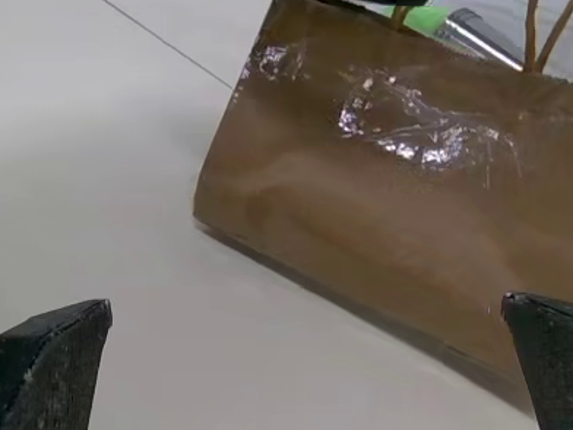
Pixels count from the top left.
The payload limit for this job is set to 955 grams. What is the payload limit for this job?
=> 955 grams
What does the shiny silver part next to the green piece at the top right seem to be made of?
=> It seems to be made of metal.
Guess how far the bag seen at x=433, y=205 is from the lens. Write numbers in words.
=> twenty-seven centimetres
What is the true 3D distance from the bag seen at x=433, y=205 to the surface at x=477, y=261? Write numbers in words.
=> three centimetres
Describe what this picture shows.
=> A glossy brown bag with thin cord handles lies on a pale surface, with a green and silver object near its top and dark gripper fingers at the lower left and right edges.
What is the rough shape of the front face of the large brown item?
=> Its front face looks roughly rectangular.
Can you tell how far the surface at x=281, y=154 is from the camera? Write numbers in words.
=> twenty-nine centimetres
